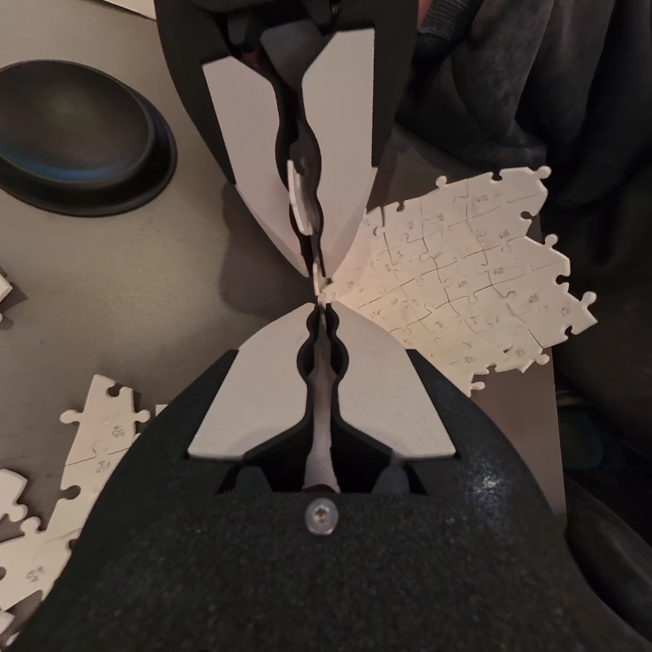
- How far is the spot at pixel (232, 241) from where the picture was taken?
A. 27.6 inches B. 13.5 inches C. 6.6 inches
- C
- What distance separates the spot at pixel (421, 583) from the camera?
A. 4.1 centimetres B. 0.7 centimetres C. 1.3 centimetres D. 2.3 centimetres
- A
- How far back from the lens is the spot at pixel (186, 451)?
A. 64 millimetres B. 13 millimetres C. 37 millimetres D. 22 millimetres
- A
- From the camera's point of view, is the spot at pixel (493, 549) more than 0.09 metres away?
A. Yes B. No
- B
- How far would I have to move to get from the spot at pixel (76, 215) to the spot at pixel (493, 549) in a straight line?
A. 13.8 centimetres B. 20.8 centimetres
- B
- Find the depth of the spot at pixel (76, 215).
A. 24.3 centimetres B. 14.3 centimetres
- B
